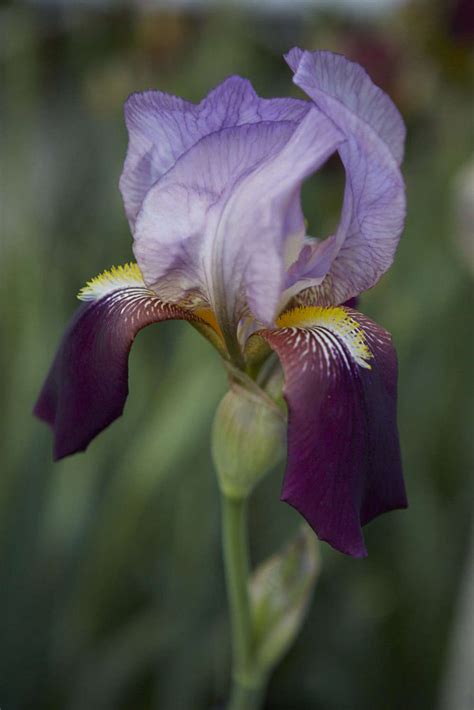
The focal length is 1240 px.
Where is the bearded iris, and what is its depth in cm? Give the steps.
Location: (259, 277)
Endpoints: (235, 77), (319, 537)
Size in the image = sqrt((319 - 235)^2 + (537 - 77)^2) = 468 px
Physical size: about 12.3 cm
Distance = focal length * physical size / size in the image = 1240 * 12.3 / 468 = 32.6 cm
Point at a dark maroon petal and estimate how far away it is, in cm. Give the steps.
Location: (341, 430)
Endpoints: (339, 310), (355, 556)
Size in the image = sqrt((355 - 339)^2 + (556 - 310)^2) = 247 px
Physical size: about 6.1 cm
Distance = focal length * physical size / size in the image = 1240 * 6.1 / 247 = 30.6 cm
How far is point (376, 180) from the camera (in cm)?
32.6
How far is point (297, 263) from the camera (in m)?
0.339
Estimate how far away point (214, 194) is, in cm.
32.8
